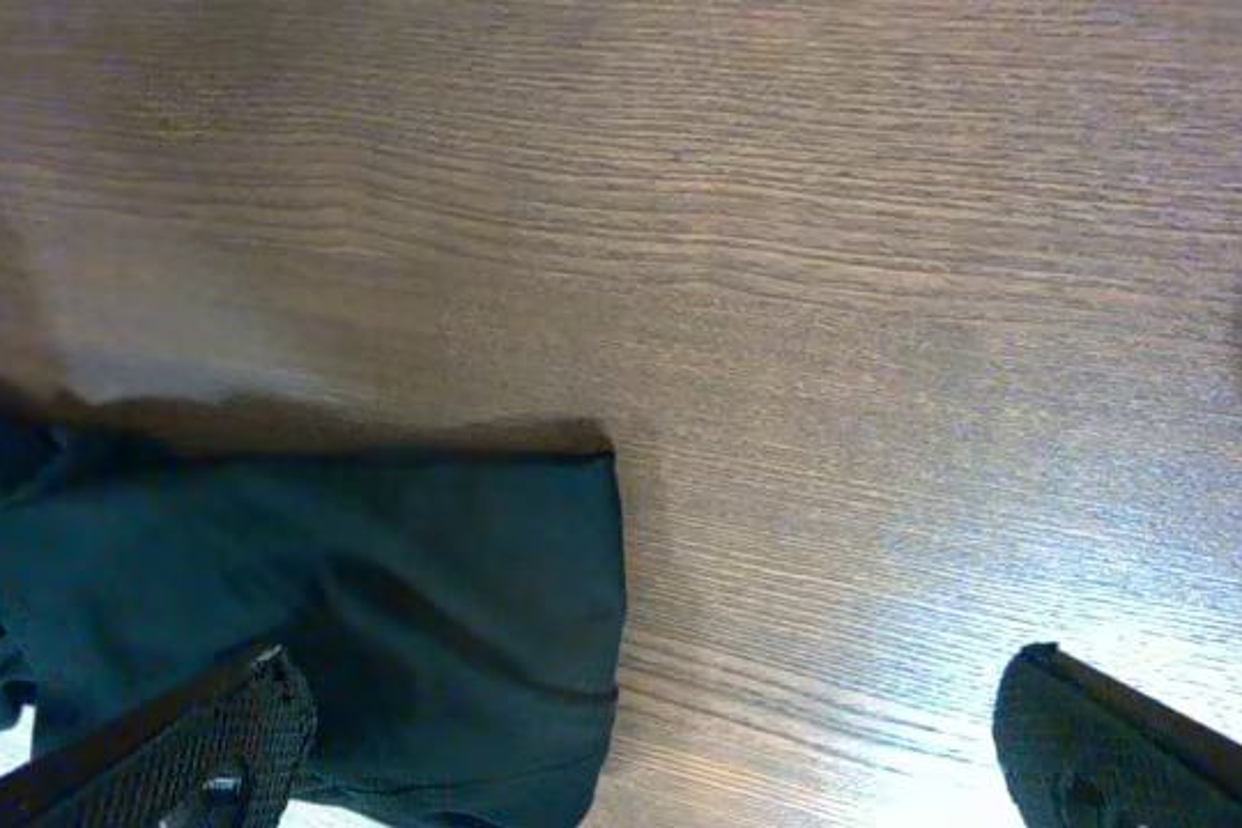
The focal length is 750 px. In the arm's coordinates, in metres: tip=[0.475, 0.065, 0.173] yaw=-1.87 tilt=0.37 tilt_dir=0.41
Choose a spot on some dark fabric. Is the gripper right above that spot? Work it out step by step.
Dark fabric: at (422, 564)
Where the gripper would land: (775, 438)
Error right in the image ≈ -0.131 m
Error up in the image ≈ -0.052 m
Image right, in the arm's axes = (cos(yaw), sin(yaw)) = (cos(-1.87), sin(-1.87)) = (-0.295, -0.956)
Image up, in the arm's axes = (-sin(yaw), cos(yaw)) = (0.956, -0.295)
Move = error right × image right + error up × image up = -0.131 × (-0.295, -0.956) + (-0.052) × (0.956, -0.295) = (-0.011, 0.141) m
Goal = tip + move = (0.475, 0.065) + (-0.011, 0.141) = (0.464, 0.206) m
Distance to move = √((-0.011)² + 0.141²) = 0.141 m
Lined up (within 0.02 m)? 0.141 ≥ 0.02, so no
